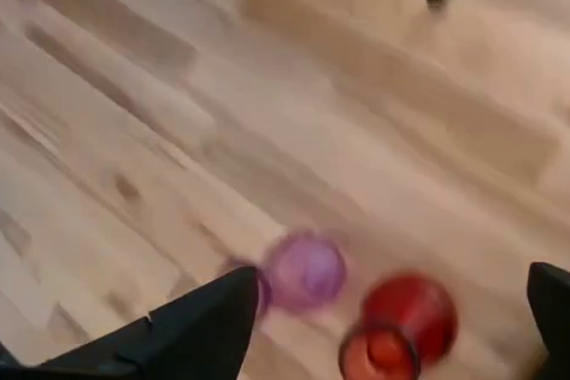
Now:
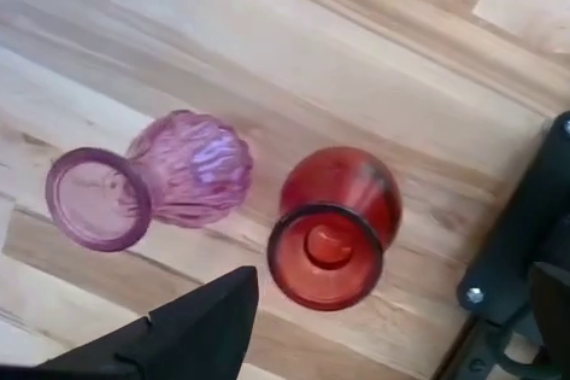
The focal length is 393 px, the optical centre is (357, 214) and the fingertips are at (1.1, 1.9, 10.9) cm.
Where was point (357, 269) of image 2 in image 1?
[400, 377]
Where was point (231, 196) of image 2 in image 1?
[326, 296]
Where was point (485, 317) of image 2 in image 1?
out of view
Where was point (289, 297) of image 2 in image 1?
out of view
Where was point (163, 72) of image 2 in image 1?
[297, 196]
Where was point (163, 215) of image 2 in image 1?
[279, 304]
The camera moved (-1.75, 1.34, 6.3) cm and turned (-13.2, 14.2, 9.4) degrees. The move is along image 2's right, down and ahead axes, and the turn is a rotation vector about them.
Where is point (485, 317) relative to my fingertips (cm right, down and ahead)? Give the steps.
In image 1: out of view, so can't triangulate
Depth ≈ 23.2 cm
Right of the camera = (x - centre x) * depth / focal length = (485 - 357) * 23.2 / 393 = 7.6 cm
Down from the camera = (y - centre y) * depth / focal length = (317 - 214) * 23.2 / 393 = 6.1 cm
From the fingertips = (right, down, depth) - fingertips = (7.6, 6.1, 23.2) - (1.1, 1.9, 10.9) = (6.5, 4.2, 12.3) cm
Between the fingers? no
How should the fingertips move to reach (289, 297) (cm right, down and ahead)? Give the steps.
In image 1: out of view, so can't triangulate
Depth ≈ 14.5 cm
Right of the camera = (x - centre x) * depth / focal length = (289 - 357) * 14.5 / 393 = -2.5 cm
Down from the camera = (y - centre y) * depth / focal length = (297 - 214) * 14.5 / 393 = 3.1 cm
From the fingertips = (right, down, depth) - fingertips = (-2.5, 3.1, 14.5) - (1.1, 1.9, 10.9) = (-3.6, 1.2, 3.6) cm
Between the fingers? no
